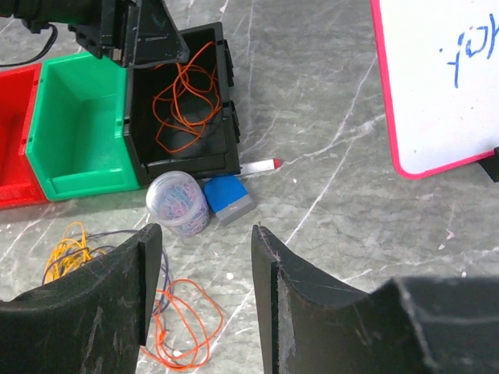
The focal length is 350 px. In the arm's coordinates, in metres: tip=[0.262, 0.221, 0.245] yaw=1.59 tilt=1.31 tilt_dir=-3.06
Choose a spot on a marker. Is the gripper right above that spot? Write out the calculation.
Marker: pixel (268, 164)
Going straight down, the gripper lands at: (263, 302)
Offset right in the picture ~ 0.015 m
Offset up in the picture ~ 0.153 m
Picture right, in the arm's axes = (cos(yaw), sin(yaw)) = (cos(1.59), sin(1.59)) = (-0.019, 1.000)
Picture up, in the arm's axes = (-sin(yaw), cos(yaw)) = (-1.000, -0.019)
Move = offset right * picture right + offset up * picture up = 0.015 * (-0.019, 1.000) + 0.153 * (-1.000, -0.019) = (-0.153, 0.012) m
New position = tip + move = (0.262, 0.221) + (-0.153, 0.012) = (0.109, 0.233) m
Distance to move = sqrt((-0.153)**2 + 0.012**2) = 0.153 m
Lined up (within 0.02 m)? 0.153 >= 0.02, so no
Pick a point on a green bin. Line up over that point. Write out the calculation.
Green bin: pixel (76, 152)
Going straight down, the gripper lands at: (263, 302)
Offset right in the picture ~ -0.246 m
Offset up in the picture ~ 0.204 m
Picture right, in the arm's axes = (cos(yaw), sin(yaw)) = (cos(1.59), sin(1.59)) = (-0.019, 1.000)
Picture up, in the arm's axes = (-sin(yaw), cos(yaw)) = (-1.000, -0.019)
Move = offset right * picture right + offset up * picture up = -0.246 * (-0.019, 1.000) + 0.204 * (-1.000, -0.019) = (-0.199, -0.250) m
New position = tip + move = (0.262, 0.221) + (-0.199, -0.250) = (0.063, -0.029) m
Distance to move = sqrt((-0.199)**2 + (-0.250)**2) = 0.320 m
Lined up before the move (within 0.02 m)? 0.320 >= 0.02, so no
